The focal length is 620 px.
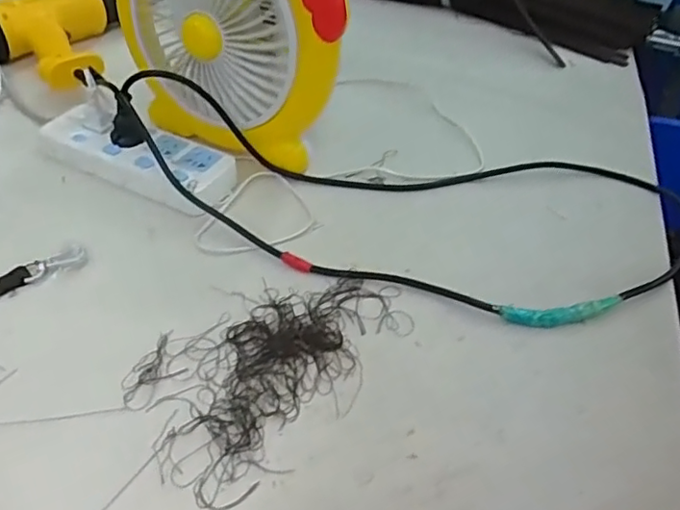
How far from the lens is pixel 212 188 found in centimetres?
57.2

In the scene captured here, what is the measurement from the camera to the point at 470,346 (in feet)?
1.54

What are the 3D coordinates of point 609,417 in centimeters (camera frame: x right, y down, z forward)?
(18.4, 11.1, 43.1)

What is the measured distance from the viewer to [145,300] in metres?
0.49

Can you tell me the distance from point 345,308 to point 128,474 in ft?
0.65

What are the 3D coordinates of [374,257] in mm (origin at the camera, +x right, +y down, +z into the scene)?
(29, 2, 533)

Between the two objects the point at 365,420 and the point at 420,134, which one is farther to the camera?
the point at 420,134

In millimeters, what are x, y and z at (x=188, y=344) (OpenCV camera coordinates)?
(-115, 68, 464)

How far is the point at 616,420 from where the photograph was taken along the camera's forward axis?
42.8cm

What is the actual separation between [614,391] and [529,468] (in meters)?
0.09

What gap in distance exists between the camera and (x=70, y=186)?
0.59 m

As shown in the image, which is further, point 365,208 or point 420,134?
point 420,134

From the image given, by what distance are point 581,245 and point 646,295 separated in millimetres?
98

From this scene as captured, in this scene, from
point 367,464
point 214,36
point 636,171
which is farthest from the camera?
point 636,171

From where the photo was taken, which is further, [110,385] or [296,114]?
[296,114]

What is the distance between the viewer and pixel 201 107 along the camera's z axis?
0.61 metres

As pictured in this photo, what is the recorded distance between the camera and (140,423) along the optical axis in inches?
16.26

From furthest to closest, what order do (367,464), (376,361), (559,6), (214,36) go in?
(559,6), (214,36), (376,361), (367,464)

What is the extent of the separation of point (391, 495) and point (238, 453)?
0.10 meters

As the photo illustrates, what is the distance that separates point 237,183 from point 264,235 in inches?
2.94

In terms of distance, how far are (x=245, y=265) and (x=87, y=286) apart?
132mm

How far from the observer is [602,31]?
34.27 inches

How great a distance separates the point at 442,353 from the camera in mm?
466
